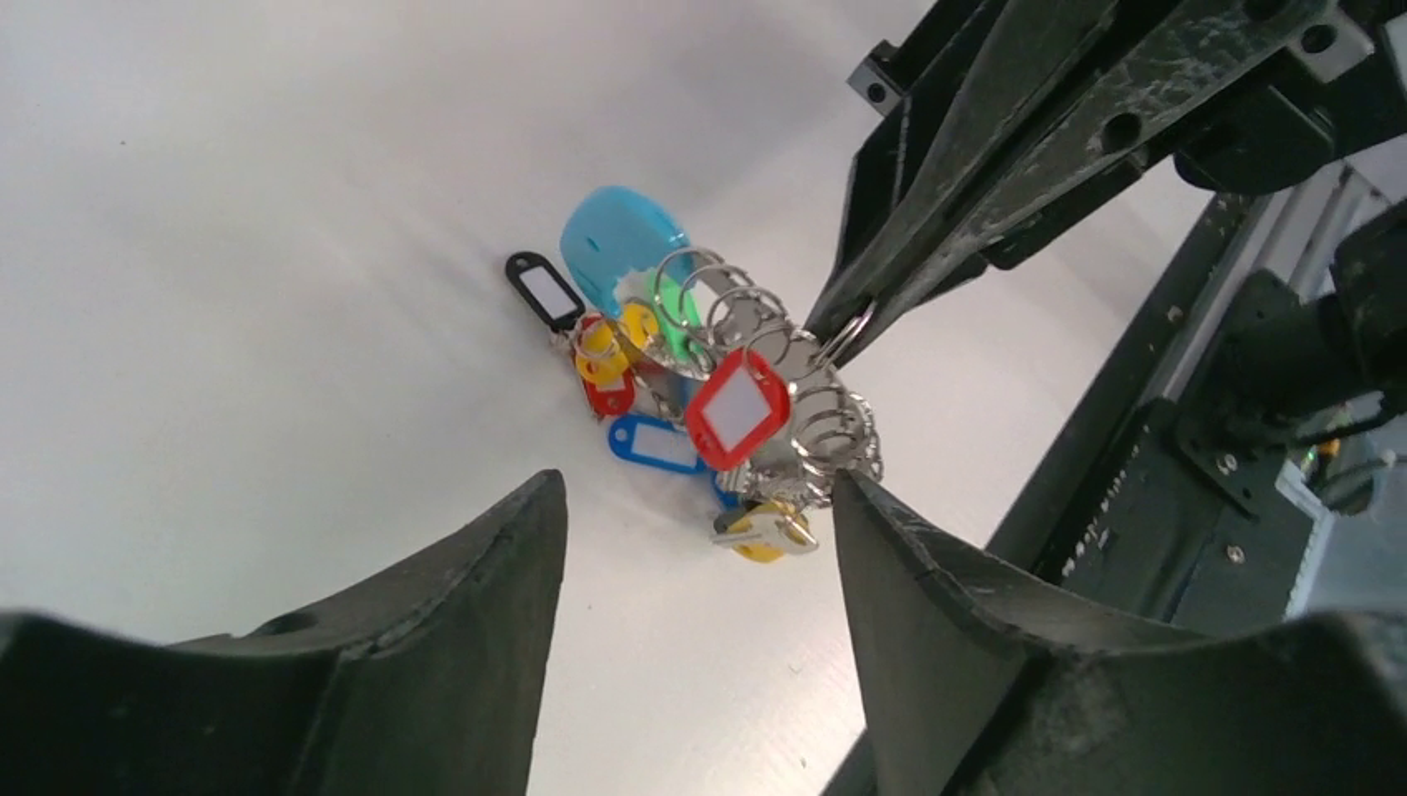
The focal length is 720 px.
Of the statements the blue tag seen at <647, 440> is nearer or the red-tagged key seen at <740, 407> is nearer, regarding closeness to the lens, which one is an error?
the blue tag is nearer

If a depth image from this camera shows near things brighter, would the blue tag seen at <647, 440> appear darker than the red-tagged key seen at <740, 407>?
yes

